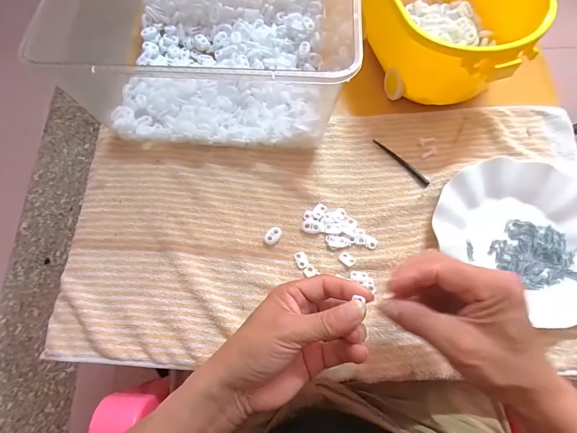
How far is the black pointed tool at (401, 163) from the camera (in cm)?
39.7
